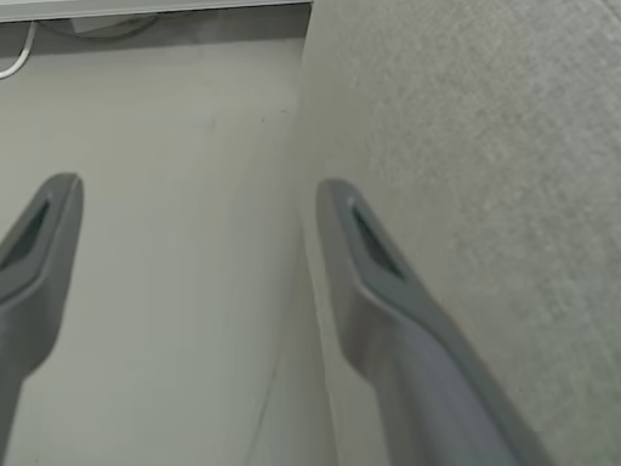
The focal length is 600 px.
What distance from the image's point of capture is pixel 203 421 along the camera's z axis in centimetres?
41.2

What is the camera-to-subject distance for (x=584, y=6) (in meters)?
0.154

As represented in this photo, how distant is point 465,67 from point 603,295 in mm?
79

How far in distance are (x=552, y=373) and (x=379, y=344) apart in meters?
0.068

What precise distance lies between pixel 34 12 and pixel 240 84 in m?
0.231

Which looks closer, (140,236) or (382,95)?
(382,95)

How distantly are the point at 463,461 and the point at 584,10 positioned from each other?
0.129m

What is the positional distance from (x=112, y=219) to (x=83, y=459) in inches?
7.80

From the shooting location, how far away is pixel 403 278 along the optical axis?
0.283 feet

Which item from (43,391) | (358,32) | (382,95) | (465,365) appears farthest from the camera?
(43,391)

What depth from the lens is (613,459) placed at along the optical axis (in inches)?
4.72

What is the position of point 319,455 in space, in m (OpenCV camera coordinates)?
(0.003, 0.144, 0.410)

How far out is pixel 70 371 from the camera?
1.367 feet

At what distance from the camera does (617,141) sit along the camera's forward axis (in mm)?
134

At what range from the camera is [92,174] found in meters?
0.524

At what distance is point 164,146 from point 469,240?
17.37 inches

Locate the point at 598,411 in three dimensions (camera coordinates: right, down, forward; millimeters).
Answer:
(53, 33, 124)

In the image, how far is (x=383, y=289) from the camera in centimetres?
8.2

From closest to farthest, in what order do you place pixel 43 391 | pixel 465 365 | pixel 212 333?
pixel 465 365 → pixel 43 391 → pixel 212 333

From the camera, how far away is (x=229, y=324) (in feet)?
1.500

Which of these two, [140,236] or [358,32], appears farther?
[140,236]

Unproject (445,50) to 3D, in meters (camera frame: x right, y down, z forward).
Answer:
(0.041, -0.056, 0.187)
